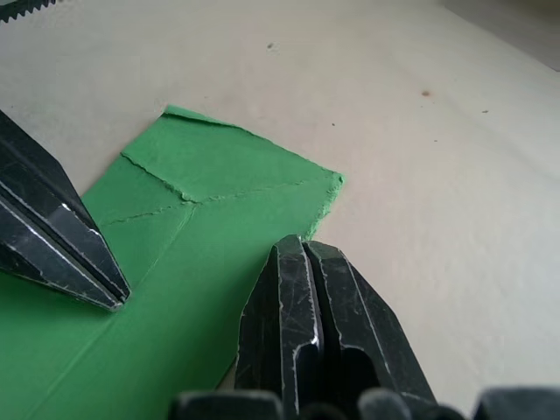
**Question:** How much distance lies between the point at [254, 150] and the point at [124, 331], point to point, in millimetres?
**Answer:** 74 millimetres

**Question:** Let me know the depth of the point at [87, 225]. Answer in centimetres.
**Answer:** Roughly 8.9 centimetres from the viewpoint.

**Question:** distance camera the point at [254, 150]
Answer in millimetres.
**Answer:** It's 129 millimetres away.

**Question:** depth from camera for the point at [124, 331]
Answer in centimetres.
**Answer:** 9.4 centimetres or so.

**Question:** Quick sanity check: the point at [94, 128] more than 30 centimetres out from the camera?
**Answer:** No.

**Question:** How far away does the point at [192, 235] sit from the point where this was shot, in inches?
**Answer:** The camera is 4.3 inches from the point at [192, 235].

